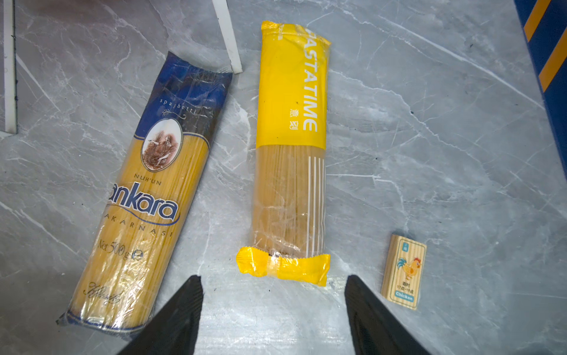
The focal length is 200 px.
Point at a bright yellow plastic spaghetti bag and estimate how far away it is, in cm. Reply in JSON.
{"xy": [286, 255], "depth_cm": 17.9}
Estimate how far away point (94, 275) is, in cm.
18.3
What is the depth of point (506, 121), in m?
0.244
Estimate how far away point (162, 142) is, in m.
0.209
